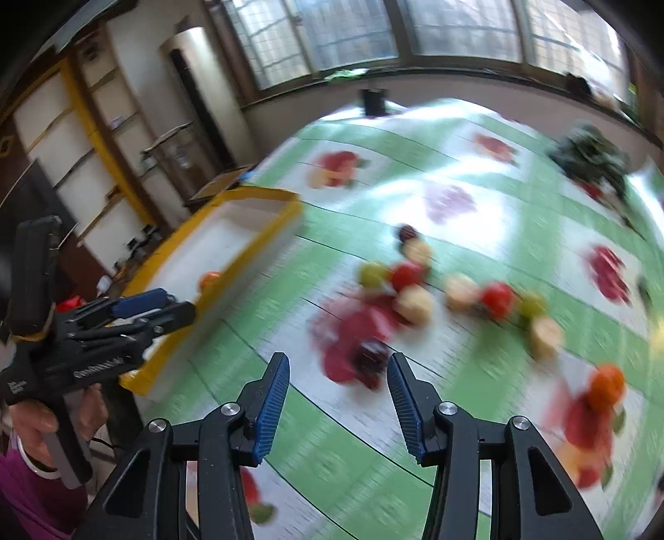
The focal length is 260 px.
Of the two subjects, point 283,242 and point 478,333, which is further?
point 283,242

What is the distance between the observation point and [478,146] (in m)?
0.332

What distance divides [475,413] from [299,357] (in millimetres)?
142

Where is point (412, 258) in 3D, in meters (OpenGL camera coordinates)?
(0.069, 0.032, -0.216)

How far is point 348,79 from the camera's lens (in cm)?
102.3

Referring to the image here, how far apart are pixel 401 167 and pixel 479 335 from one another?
0.280 metres

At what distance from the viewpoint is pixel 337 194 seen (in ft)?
1.130

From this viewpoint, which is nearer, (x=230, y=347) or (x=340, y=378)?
(x=340, y=378)

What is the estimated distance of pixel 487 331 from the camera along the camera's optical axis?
172mm

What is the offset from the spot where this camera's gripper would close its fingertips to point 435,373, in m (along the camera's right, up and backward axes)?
(0.072, -0.019, -0.037)

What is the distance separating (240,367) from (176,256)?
9.82 inches

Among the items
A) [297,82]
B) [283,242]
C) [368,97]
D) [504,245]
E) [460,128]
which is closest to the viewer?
[504,245]

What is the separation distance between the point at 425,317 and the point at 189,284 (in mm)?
296

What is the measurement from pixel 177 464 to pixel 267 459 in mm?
115

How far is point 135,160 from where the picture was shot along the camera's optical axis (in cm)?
127.8

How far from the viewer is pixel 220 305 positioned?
244mm

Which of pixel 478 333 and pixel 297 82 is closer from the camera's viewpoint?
pixel 478 333

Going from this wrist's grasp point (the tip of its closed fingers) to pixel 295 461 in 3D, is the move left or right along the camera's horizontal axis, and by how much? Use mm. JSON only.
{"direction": "left", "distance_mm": 28}

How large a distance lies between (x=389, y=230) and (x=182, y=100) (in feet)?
7.259

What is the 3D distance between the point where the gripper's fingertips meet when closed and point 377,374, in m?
0.062

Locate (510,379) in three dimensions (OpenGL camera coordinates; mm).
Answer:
(126, -60, -144)

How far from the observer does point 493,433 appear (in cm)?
6.6

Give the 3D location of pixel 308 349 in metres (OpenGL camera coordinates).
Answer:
(-0.021, -0.045, -0.208)

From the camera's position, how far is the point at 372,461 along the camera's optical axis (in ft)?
0.460

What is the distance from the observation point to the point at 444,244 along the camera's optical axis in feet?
0.780

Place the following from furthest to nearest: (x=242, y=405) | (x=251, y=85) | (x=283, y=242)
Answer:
(x=251, y=85) → (x=283, y=242) → (x=242, y=405)

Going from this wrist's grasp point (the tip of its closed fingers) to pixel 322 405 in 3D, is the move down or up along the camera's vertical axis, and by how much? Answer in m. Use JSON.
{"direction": "down", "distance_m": 0.044}
